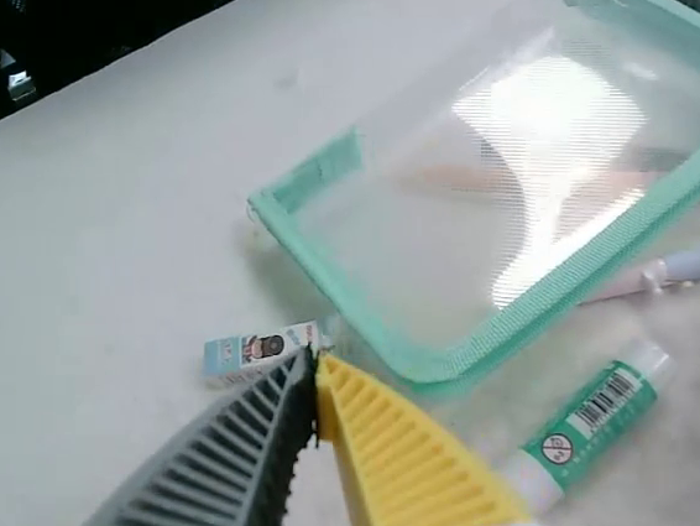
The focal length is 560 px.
Input: is the small white rectangular block at pixel (260,352) more distant from the lens than pixel (25,272)
(1) No (2) Yes
Output: 1
Input: Based on this photo, what's the distance between pixel (612,522) and the small white rectangular block at pixel (260,352)?
(1) 14.1 cm (2) 30.8 cm
Output: 1
Input: Which one is closer to the lens, pixel (393,370) or pixel (387,95), in this image?
(1) pixel (393,370) (2) pixel (387,95)
Output: 1
Input: what is distance of pixel (612,522) to the camera
(1) 26.2 cm (2) 18.2 cm
Output: 2
Input: What's the depth of pixel (642,17) in this frame?
(1) 44.3 cm (2) 25.7 cm
Output: 2
